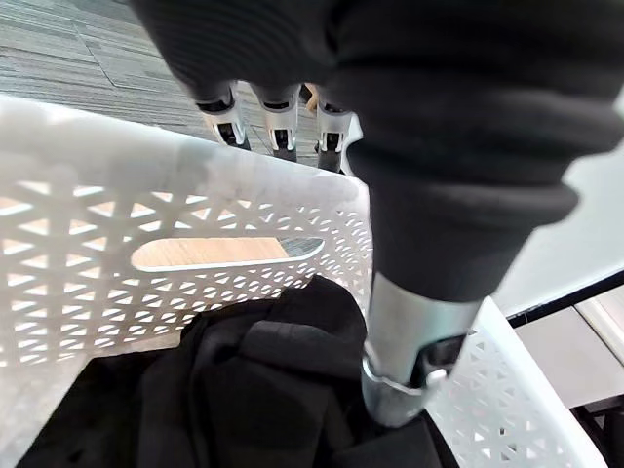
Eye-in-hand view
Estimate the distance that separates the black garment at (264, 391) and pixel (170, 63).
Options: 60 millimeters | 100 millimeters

100 millimeters

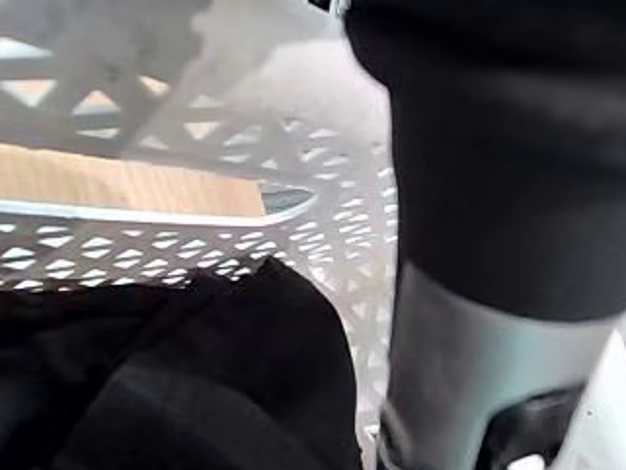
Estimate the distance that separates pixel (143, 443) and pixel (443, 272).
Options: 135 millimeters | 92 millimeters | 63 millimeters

63 millimeters

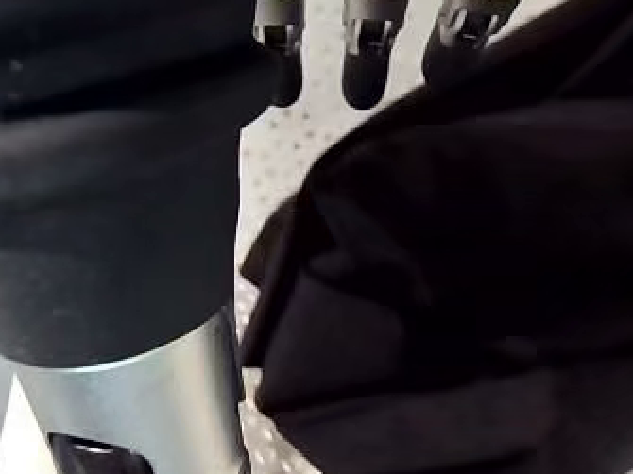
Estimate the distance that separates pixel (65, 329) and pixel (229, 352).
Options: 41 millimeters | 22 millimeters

22 millimeters

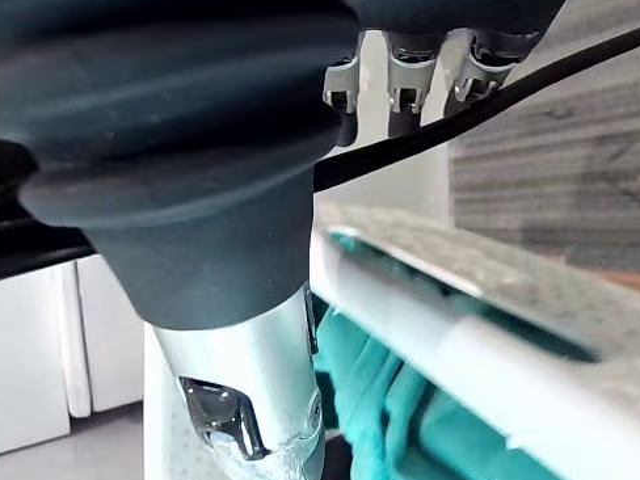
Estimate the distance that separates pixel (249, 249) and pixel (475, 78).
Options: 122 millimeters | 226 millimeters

122 millimeters

